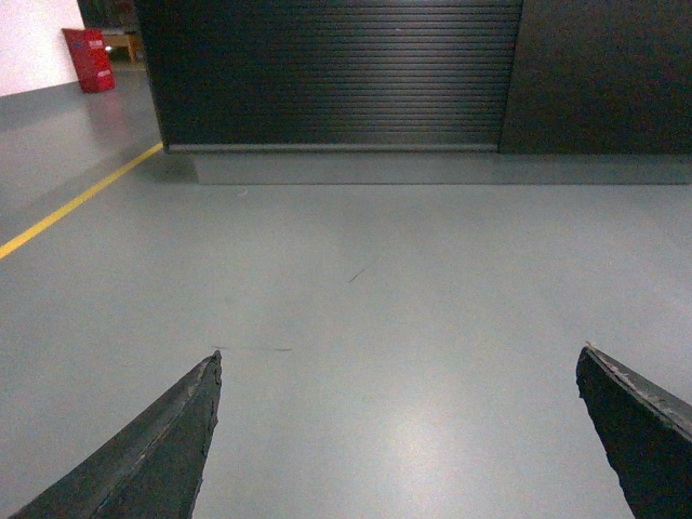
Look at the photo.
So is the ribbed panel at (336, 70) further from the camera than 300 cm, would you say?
no
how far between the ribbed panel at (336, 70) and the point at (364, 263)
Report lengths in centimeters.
roughly 77 cm
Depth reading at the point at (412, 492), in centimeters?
roughly 65 cm
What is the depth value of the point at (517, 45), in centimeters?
roughly 142 cm
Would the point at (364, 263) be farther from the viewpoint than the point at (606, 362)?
yes
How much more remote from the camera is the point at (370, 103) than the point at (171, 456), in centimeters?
roughly 153 cm
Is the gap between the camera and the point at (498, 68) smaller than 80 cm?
no
